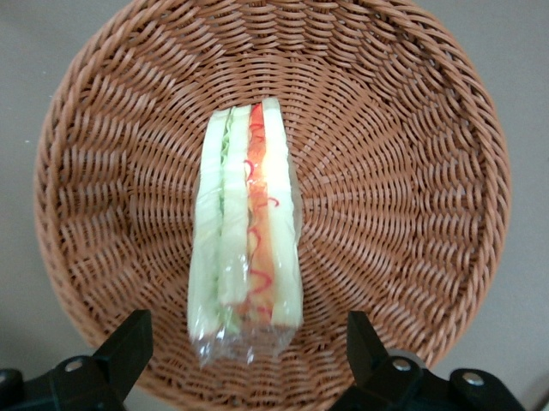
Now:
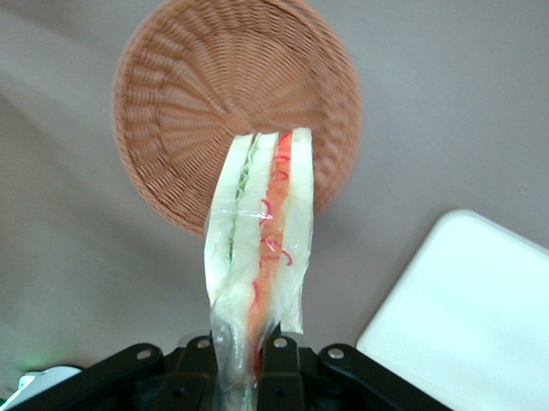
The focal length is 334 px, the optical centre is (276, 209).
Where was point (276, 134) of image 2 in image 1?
moved
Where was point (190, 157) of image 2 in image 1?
[176, 249]
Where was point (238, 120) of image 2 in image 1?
hidden
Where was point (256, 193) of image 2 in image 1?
moved
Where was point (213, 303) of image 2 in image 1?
moved
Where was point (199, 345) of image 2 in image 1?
on the gripper
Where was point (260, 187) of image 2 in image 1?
moved
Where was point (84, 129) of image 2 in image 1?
out of view
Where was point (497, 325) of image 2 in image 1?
out of view
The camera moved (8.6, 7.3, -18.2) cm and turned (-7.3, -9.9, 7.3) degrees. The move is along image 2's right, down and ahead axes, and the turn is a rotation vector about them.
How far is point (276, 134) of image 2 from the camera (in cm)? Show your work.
Match in image 1: it moved, so can't triangulate
Depth ≈ 19.7 cm
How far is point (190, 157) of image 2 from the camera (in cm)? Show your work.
Match in image 1: (176, 249)
Lens distortion: small
Without the rotation = (176, 249) rotated by (7.3, 9.9, -7.3) degrees = (240, 214)
Shift in y = 214 - 157 = 57 px
Pixels from centre = 214 - 209 = 5 px
Depth = (focal length * move down - pixels from centre * move ahead) / shift = (334 * 7.3 - 5 * (-18.2)) / 57 = (2438.2 - (-91)) / 57 = 2529.2 / 57 = 44.4 cm
